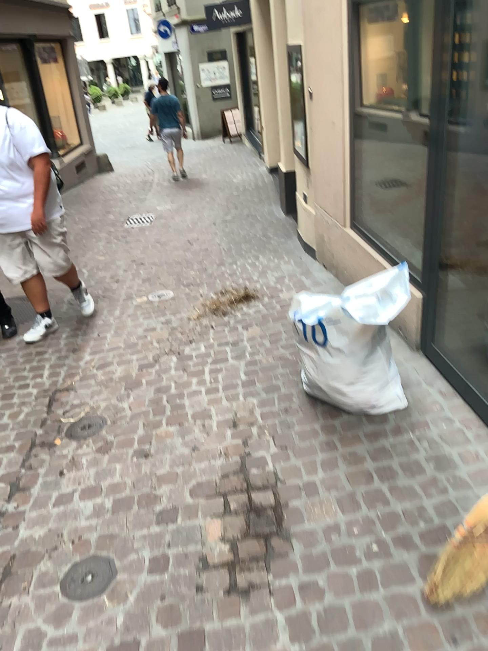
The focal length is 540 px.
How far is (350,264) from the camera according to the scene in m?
3.76

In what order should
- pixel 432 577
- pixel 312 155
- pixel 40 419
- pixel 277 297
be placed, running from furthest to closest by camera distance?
pixel 277 297 > pixel 312 155 > pixel 40 419 > pixel 432 577

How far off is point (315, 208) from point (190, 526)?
2664 mm

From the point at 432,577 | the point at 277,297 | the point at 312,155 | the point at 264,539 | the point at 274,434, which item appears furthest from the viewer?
the point at 277,297

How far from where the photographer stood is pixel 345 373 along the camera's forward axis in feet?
7.44

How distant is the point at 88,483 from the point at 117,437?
1.09ft

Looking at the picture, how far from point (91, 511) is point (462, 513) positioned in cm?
142

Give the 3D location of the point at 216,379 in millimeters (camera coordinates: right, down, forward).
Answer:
(-151, 340, 3041)

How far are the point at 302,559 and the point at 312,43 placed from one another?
304 centimetres

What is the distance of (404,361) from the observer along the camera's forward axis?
2801mm

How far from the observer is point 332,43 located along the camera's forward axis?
326 cm

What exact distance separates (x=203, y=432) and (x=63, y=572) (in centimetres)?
87

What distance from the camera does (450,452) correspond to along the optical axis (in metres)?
2.19

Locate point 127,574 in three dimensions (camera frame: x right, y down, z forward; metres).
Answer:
(-0.40, 0.89, 1.88)

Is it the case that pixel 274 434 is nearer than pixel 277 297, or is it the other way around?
pixel 274 434

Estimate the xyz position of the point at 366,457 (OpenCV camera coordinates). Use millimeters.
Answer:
(510, 577, 2244)

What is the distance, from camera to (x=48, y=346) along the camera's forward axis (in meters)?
3.87

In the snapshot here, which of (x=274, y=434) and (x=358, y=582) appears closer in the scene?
(x=358, y=582)

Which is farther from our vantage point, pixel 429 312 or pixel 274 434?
pixel 429 312

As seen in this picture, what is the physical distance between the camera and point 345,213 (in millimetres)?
3771

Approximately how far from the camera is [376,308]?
210cm

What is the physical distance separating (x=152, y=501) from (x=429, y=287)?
2.11m

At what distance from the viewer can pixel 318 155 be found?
3.76m
